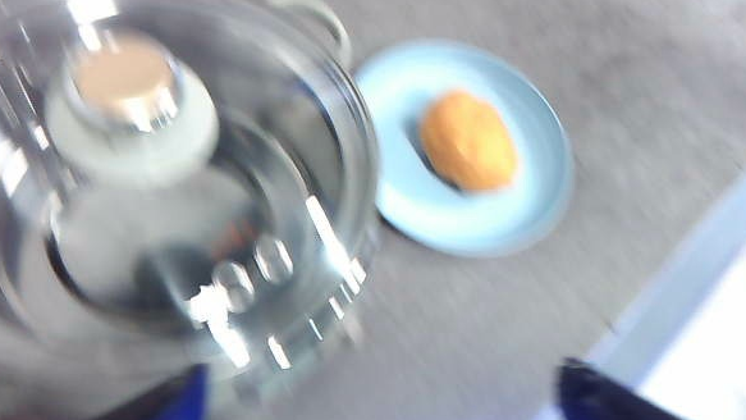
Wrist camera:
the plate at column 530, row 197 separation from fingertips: 15.6 inches
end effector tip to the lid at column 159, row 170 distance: 6.9 inches
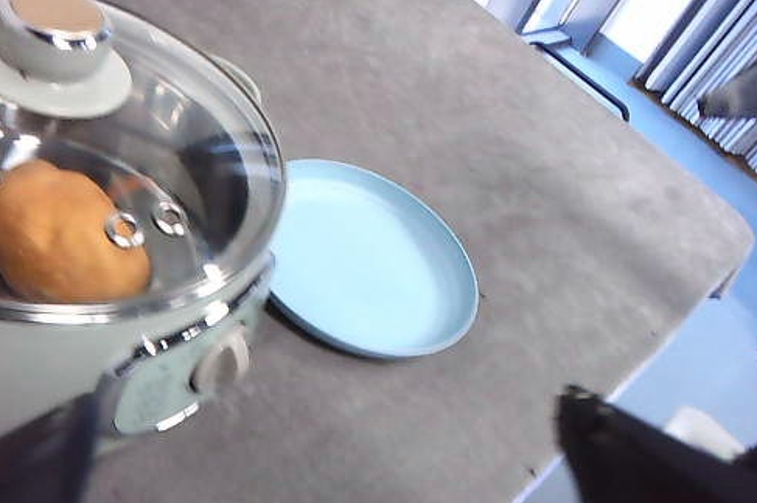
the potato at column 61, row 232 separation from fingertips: 9.6 inches
